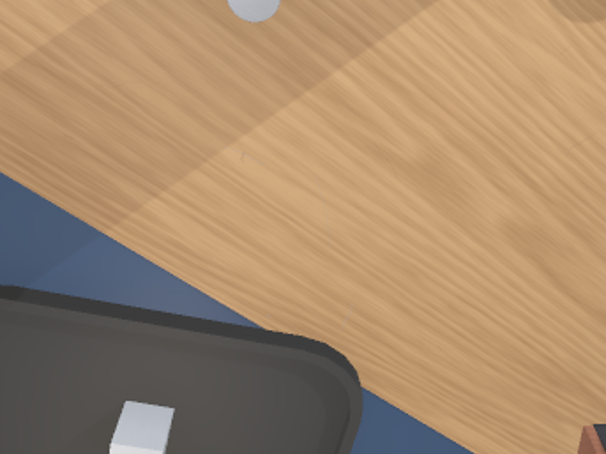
From the camera, how far is the spot at pixel (516,52)? -> 31.2cm
Which has the lower depth value, the spot at pixel (568,13) or the tray near (80,377)? -> the spot at pixel (568,13)
How much extra distance from the camera does the spot at pixel (48,370) have compared with the spot at pixel (430,103)? -> 8.3cm
Let me know whether the spot at pixel (483,373) is farther from the camera than 64cm. Yes or no? -> no
What's the camera's distance to the spot at pixel (603,241)? -> 36.3cm
Looking at this photo, what's the depth of the spot at pixel (274,331)? -> 39.7cm
